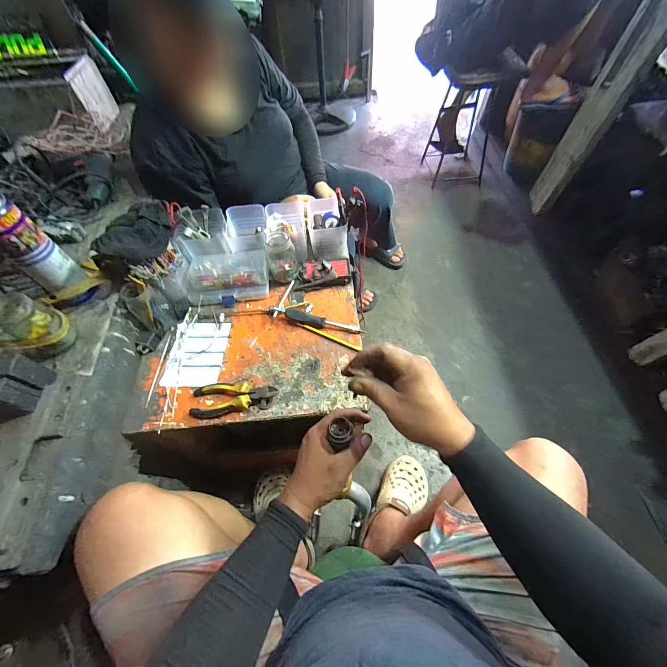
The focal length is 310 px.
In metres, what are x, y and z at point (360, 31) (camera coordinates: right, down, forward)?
(0.162, -1.834, 1.856)

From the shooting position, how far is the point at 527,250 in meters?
1.429

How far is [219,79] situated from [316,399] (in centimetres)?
72.2

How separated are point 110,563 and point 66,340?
367 millimetres

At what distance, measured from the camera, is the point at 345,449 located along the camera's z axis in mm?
399

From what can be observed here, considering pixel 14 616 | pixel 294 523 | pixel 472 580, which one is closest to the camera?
pixel 294 523

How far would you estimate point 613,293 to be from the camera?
1.065 metres

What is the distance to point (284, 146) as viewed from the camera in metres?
0.843

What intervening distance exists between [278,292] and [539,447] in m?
0.585

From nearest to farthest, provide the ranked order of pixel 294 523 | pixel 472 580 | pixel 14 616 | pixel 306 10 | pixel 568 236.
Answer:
pixel 294 523 < pixel 472 580 < pixel 14 616 < pixel 568 236 < pixel 306 10

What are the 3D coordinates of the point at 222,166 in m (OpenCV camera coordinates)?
(-0.275, -0.416, 0.760)

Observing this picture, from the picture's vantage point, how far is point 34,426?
44.1cm

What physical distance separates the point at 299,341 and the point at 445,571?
0.443 m

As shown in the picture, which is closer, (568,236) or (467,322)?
(467,322)

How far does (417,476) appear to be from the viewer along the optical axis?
2.829ft

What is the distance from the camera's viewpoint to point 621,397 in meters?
1.031

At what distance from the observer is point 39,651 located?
0.767 metres

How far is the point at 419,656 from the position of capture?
0.289 m

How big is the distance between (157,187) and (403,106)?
2070mm

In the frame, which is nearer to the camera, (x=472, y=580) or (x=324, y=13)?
(x=472, y=580)

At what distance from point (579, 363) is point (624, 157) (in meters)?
0.787

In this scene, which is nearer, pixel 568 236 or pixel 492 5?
pixel 492 5

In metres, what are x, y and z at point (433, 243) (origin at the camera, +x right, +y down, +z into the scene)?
(0.484, -0.439, 1.481)
